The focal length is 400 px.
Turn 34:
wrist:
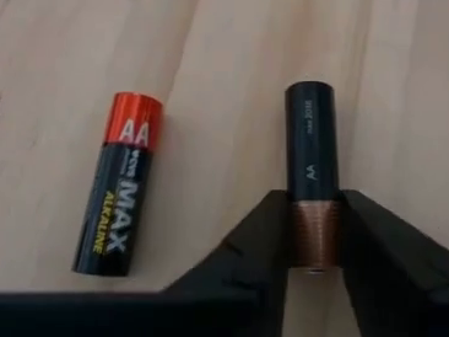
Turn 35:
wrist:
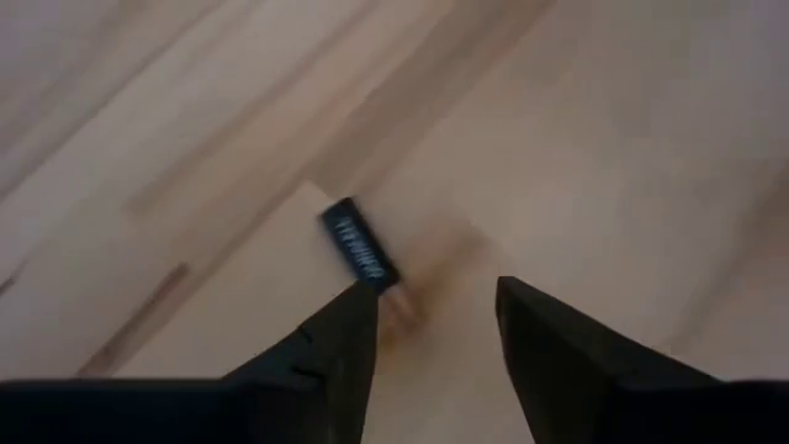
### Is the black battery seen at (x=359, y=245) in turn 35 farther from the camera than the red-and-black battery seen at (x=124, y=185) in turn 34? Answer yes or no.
yes

